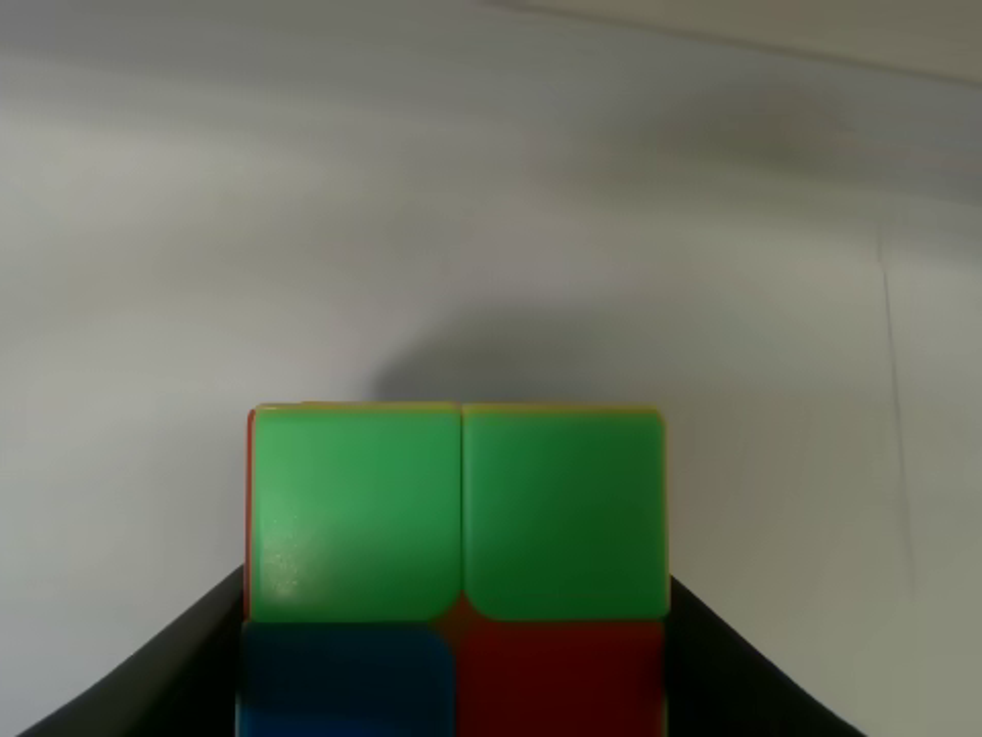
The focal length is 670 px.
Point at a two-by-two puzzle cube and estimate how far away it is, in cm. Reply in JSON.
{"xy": [457, 561], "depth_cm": 8.5}
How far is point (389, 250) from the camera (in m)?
0.177
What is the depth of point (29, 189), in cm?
17.0
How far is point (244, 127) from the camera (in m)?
0.183
